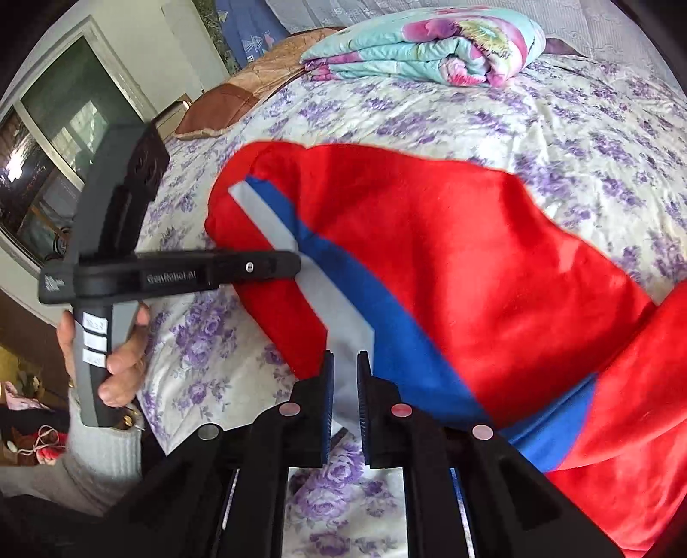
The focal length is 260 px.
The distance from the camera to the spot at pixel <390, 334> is 13.2 cm.
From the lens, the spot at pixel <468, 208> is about 14.3 cm away.
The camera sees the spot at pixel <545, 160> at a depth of 17.6 cm.
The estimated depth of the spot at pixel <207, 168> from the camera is 34.8 cm.
